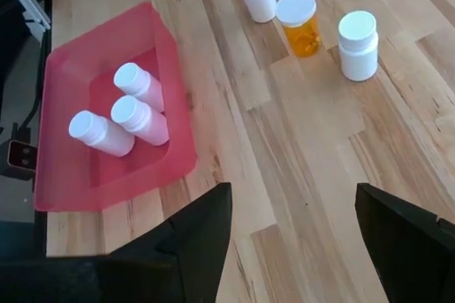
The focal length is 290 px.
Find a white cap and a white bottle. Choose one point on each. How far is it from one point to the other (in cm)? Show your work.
White cap: at (296, 8), depth ≈ 31.3 cm
White bottle: at (94, 130), depth ≈ 34.1 cm
Offset across the image ≈ 27.4 cm
Depth offset = 34.1 - 31.3 = 2.8 cm
Total distance = √(offset across the image² + depth offset²) = √(27.4² + 2.8²) = 27.5 cm
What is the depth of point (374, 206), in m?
0.090
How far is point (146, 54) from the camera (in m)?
0.460
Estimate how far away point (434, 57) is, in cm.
31.5
